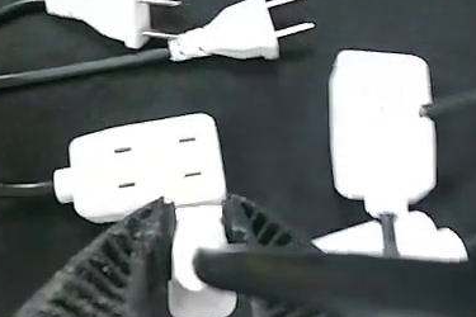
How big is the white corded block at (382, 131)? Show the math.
Physical size ≈ 5.5 cm
Endpoints: (380, 52), (385, 212)
Size in pixels = sqrt((385 - 380)^2 + (212 - 52)^2) = 160 px
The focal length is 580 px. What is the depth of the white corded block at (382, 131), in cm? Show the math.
Distance from the camera = focal length * physical size / size in pixels = 580 * 5.5 / 160 = 19.9 cm
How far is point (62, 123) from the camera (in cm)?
21.3
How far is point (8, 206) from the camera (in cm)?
20.5
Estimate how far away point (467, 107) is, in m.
0.216
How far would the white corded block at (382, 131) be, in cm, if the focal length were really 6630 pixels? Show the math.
Distance from the camera = focal length * physical size / size in pixels = 6630 * 5.5 / 160 = 227.9 cm
